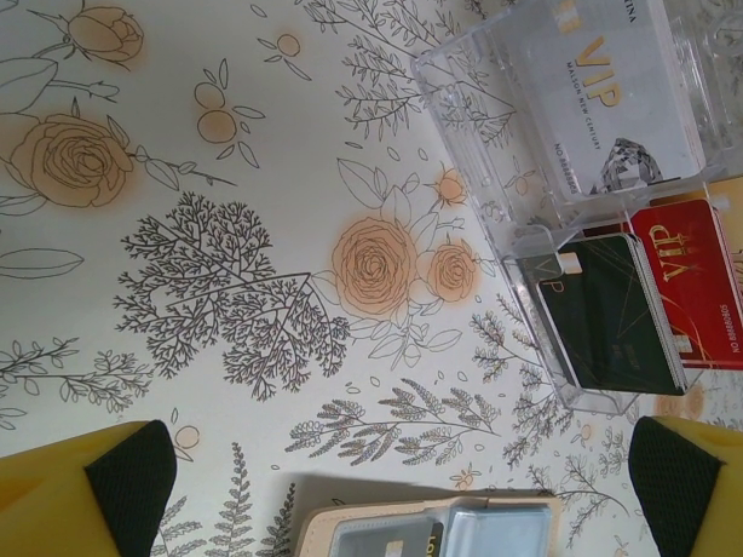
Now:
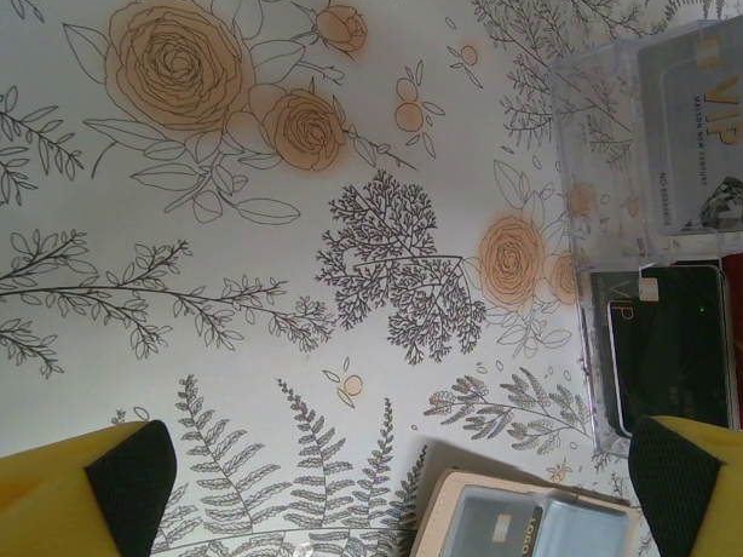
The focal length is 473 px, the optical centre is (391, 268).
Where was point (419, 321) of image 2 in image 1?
[264, 352]
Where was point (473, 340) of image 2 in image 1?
[338, 361]
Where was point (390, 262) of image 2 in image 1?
[215, 293]
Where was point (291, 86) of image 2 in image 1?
[44, 112]
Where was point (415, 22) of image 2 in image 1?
[210, 15]
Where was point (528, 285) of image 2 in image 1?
[399, 289]
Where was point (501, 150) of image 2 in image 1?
[345, 147]
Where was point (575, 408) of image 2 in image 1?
[476, 409]
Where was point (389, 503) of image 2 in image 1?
[255, 553]
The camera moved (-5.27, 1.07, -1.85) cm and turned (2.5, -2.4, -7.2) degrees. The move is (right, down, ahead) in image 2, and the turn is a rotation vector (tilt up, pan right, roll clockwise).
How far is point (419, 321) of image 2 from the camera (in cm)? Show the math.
Same point in image 1: (264, 352)
Lens distortion: small
Corrected for the turn = (264, 352) rotated by (-2.5, 2.4, 7.2) degrees = (273, 357)
Shift in x = 273 - 419 = -146 px
Pixels from centre = 273 - 391 = -118 px
Depth = (focal length × move right - pixels from centre × move ahead) / shift = (473 × (-5.27) - (-118) × (-1.85)) / (-146) = (-2492.71 - 218.3) / (-146) = -2711.01 / (-146) = 18.6 cm
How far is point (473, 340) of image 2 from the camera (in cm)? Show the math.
Same point in image 1: (338, 361)
Lens distortion: small
Corrected for the turn = (338, 361) rotated by (-2.5, 2.4, 7.2) degrees = (345, 376)
Shift in x = 345 - 473 = -128 px
Pixels from centre = 345 - 391 = -46 px
Depth = (focal length × move right - pixels from centre × move ahead) / shift = (473 × (-5.27) - (-46) × (-1.85)) / (-128) = (-2492.71 - 85.1) / (-128) = -2577.81 / (-128) = 20.1 cm
